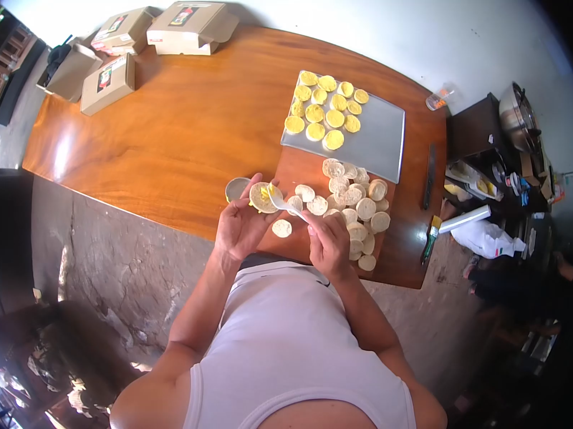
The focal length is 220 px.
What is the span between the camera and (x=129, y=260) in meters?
1.377

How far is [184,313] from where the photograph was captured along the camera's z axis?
356 millimetres

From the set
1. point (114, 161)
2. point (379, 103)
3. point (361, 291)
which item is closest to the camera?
point (361, 291)

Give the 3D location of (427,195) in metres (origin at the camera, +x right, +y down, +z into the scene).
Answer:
(0.568, -0.074, 0.752)

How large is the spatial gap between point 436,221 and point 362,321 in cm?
63.4

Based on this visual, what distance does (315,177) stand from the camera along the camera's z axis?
0.695 meters

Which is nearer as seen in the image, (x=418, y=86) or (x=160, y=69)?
(x=160, y=69)

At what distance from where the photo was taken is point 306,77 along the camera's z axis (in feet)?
2.281

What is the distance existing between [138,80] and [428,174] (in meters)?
1.274

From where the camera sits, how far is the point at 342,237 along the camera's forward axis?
1.197 ft

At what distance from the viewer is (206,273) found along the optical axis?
1.234 feet

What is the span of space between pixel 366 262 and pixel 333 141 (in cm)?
42.3

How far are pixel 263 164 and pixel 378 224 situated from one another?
41.5 centimetres

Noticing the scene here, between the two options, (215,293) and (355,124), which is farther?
(355,124)

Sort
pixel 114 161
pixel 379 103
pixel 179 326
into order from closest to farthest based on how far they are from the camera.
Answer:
pixel 179 326 → pixel 114 161 → pixel 379 103

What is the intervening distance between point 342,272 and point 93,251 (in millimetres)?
2006

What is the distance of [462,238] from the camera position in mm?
1425

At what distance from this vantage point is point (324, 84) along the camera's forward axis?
27.90 inches

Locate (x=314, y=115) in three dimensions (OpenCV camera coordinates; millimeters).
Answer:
(104, -344, 707)

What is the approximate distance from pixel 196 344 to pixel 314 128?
70.5cm

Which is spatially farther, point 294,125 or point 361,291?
point 294,125

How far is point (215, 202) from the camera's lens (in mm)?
682

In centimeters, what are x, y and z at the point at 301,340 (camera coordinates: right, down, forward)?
(2.3, 16.8, 25.9)
